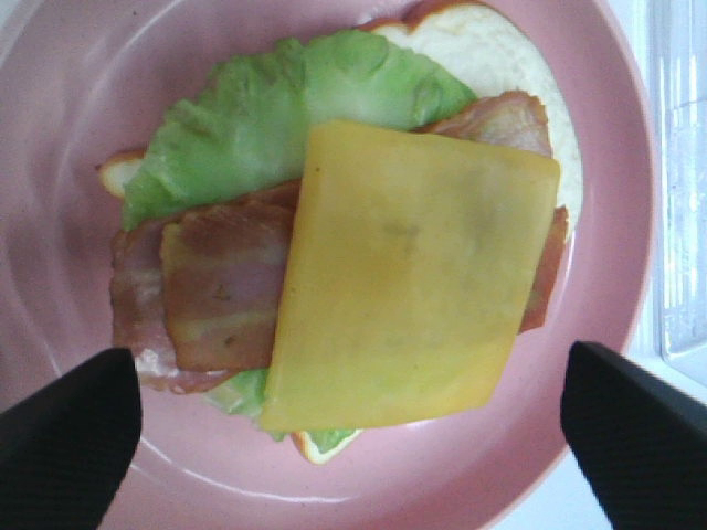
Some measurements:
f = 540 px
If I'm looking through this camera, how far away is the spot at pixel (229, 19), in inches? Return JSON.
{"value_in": 5.9}
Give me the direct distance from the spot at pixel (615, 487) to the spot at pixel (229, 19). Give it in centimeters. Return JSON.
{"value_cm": 14.3}
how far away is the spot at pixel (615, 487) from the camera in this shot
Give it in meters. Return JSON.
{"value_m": 0.102}
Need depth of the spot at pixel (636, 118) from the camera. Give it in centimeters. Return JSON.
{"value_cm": 18.2}
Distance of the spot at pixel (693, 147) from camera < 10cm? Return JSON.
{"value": false}
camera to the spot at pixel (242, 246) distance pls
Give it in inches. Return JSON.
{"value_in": 5.4}
